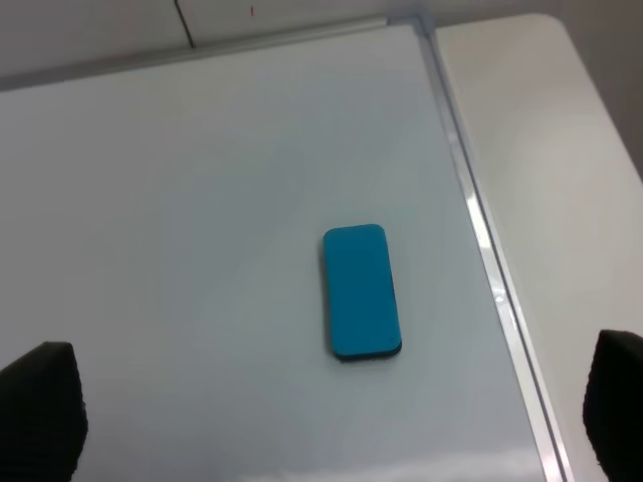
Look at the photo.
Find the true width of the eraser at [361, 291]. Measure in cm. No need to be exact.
5 cm
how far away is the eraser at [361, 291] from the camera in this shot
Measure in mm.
471 mm
